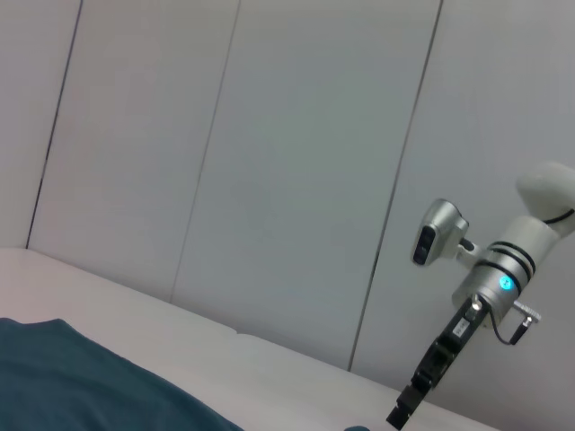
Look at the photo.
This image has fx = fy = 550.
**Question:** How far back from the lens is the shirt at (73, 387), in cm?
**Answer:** 57.5

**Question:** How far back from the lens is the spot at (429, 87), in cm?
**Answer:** 91.3

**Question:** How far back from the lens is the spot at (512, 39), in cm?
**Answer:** 86.9

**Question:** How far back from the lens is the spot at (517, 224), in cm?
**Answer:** 65.4

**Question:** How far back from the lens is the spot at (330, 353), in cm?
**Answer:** 94.4

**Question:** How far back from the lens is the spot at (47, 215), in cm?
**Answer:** 121.0

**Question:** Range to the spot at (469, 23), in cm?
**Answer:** 89.7

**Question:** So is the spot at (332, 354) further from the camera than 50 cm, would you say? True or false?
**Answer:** true

